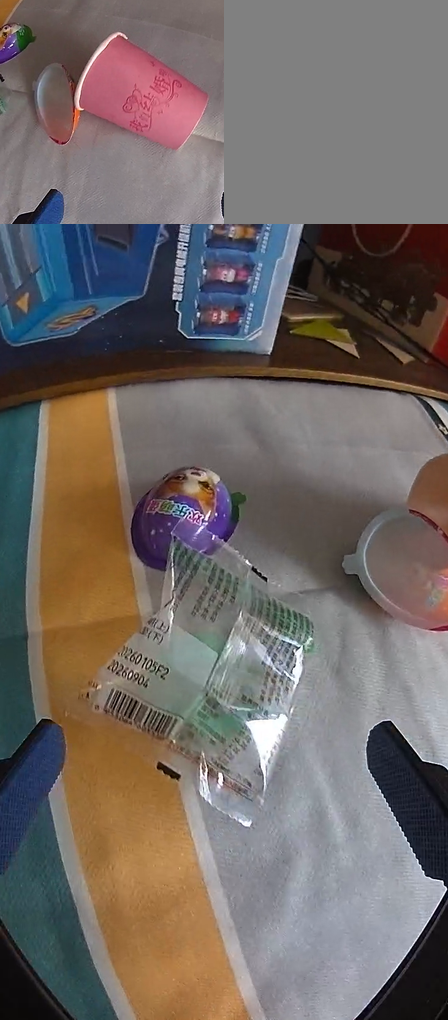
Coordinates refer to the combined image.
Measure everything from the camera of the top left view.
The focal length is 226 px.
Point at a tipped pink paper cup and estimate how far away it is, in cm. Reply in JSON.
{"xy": [143, 95], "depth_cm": 14.9}
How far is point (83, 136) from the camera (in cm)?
19.8
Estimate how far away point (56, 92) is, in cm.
18.4
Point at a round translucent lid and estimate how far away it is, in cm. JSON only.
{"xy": [54, 104], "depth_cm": 18.6}
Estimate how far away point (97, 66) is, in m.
0.143
